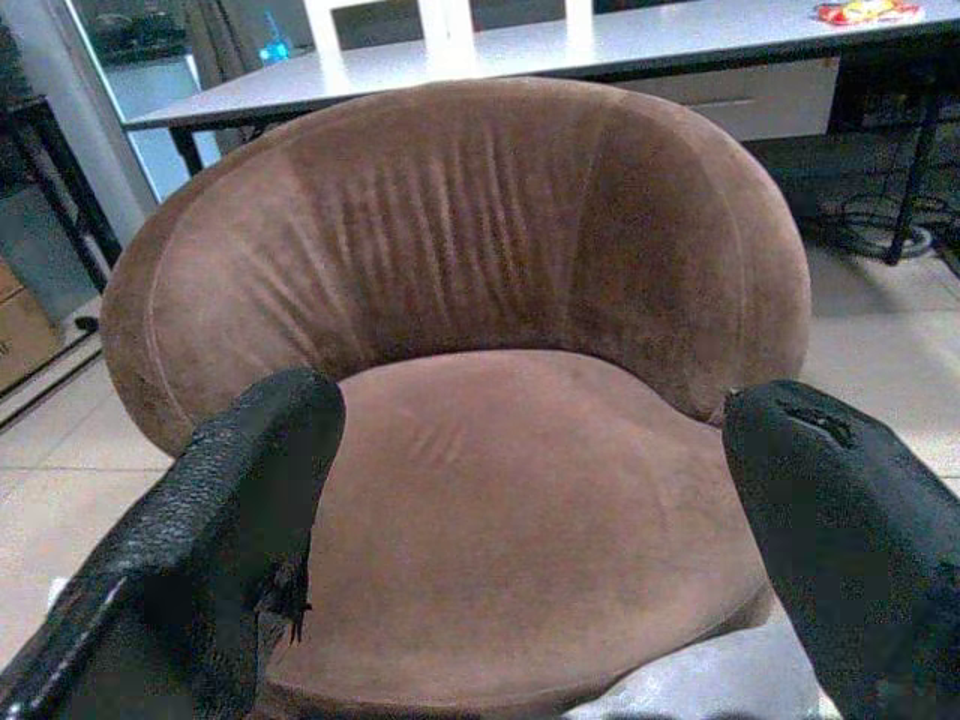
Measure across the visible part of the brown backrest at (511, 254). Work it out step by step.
Actual size ≈ 79.7 cm
Edge pixels: (112, 279), (797, 237)
Size in the image = sqrt((797 - 112)^2 + (279 - 237)^2) = 686 px
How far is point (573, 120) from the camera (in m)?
0.82
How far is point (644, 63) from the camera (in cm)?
90.0
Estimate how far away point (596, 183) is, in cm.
79.3
